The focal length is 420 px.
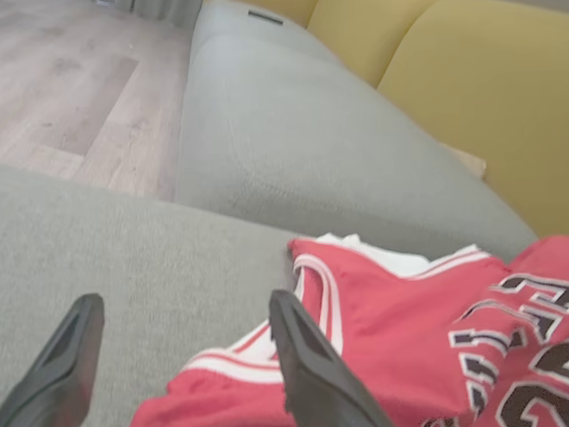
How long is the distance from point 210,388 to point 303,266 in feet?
0.47

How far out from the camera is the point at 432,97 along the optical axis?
1.30 m

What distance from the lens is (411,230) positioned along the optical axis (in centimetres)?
63.3

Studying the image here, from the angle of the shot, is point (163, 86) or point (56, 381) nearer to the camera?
point (56, 381)

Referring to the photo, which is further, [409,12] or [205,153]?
[409,12]

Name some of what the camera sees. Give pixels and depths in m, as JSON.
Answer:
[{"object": "garment", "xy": [494, 372], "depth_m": 0.219}]

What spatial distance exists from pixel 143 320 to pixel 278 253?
148 mm

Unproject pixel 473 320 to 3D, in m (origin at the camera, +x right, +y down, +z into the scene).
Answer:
(0.100, 0.058, 0.247)

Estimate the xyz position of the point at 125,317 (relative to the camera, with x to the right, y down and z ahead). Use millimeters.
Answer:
(-84, 55, 213)

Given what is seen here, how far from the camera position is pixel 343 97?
1023mm

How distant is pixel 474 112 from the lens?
44.32 inches

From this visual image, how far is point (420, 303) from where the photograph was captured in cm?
28.9

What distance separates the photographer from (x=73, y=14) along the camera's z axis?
2.52 meters

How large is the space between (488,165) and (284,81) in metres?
0.47

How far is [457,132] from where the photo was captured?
1.15 metres

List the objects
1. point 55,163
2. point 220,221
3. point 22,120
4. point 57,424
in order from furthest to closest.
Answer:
1. point 22,120
2. point 55,163
3. point 220,221
4. point 57,424

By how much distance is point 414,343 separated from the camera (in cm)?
23.2

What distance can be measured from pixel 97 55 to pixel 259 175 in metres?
1.76
